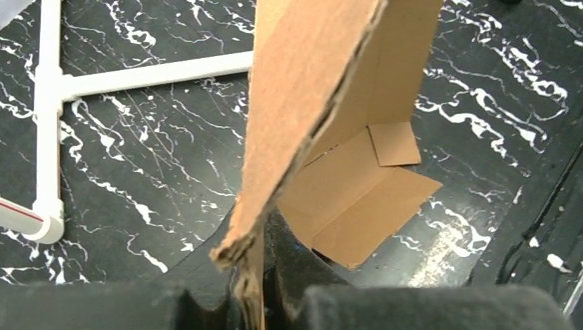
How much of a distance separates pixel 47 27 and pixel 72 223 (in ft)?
0.912

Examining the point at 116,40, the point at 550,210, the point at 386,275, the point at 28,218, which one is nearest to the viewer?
the point at 28,218

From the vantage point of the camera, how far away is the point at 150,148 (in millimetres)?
542

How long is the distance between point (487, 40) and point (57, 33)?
0.596 metres

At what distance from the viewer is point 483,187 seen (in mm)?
538

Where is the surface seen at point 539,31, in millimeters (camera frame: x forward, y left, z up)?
(614, -344, 185)

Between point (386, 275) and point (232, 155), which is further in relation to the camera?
point (232, 155)

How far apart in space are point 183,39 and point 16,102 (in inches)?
9.55

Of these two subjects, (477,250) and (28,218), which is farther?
(477,250)

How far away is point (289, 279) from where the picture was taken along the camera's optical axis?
0.080 meters

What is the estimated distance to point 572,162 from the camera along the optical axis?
55.3 cm

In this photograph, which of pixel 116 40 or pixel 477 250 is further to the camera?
pixel 116 40

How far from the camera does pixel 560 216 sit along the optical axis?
53.2 centimetres

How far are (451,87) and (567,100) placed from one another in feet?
0.490

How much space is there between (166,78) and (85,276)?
0.862 feet

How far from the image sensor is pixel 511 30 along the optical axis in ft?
2.013

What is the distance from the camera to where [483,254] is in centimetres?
51.4

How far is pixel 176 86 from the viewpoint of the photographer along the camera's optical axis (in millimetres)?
572

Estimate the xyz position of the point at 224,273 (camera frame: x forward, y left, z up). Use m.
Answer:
(0.084, 0.013, -0.021)

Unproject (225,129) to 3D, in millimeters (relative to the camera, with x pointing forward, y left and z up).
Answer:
(555, 86, 46)

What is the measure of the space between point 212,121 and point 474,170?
0.334m

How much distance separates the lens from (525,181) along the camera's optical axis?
21.41 inches

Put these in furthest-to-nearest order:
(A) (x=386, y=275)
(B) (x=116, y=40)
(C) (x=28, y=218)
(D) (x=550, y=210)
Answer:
(B) (x=116, y=40) > (D) (x=550, y=210) > (A) (x=386, y=275) > (C) (x=28, y=218)
